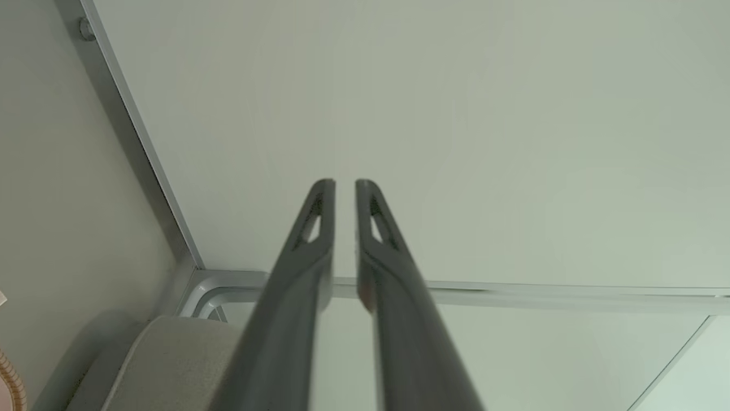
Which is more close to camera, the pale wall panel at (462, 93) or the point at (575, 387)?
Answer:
pale wall panel at (462, 93)
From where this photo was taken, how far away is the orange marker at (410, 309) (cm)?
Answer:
not visible
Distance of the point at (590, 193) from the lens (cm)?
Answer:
68
